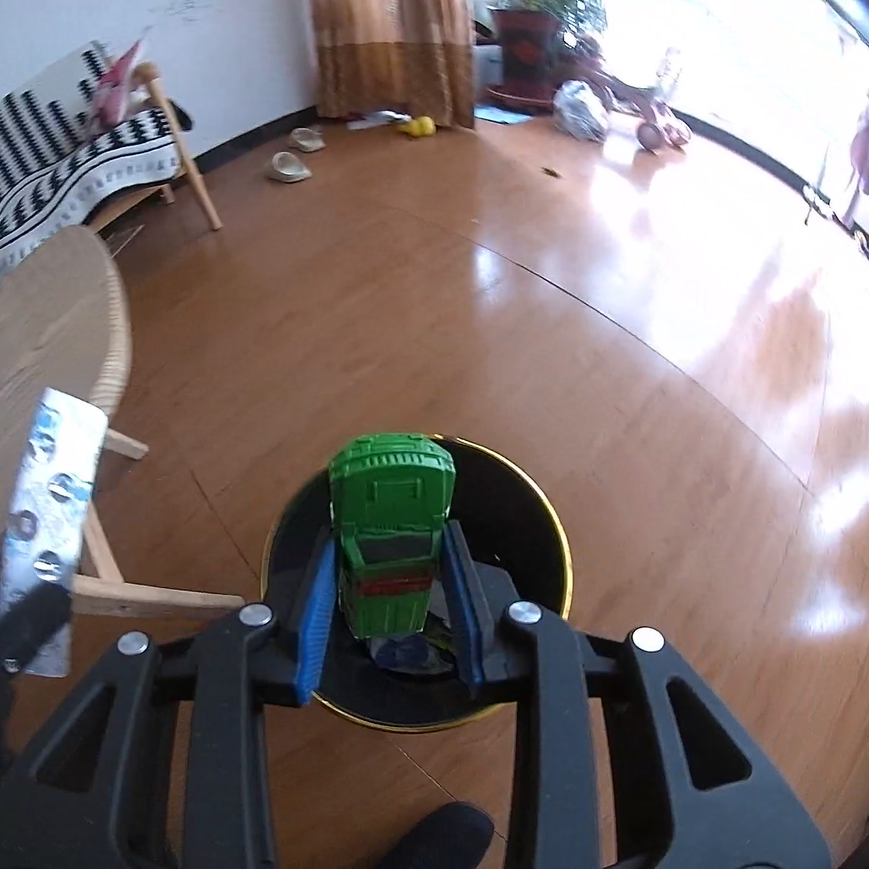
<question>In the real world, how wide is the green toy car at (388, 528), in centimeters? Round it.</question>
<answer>The green toy car at (388, 528) has a width of 3 cm.</answer>
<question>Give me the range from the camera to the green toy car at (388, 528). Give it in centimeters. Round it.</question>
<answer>Along the camera's viewing axis, the green toy car at (388, 528) is 12 cm out.</answer>
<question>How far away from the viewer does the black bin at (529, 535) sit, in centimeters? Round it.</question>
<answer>The black bin at (529, 535) has a depth from the camera of 35 cm.</answer>
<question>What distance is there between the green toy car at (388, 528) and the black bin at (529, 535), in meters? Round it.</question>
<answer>Between the green toy car at (388, 528) and the black bin at (529, 535), the distance is 0.27 m.</answer>
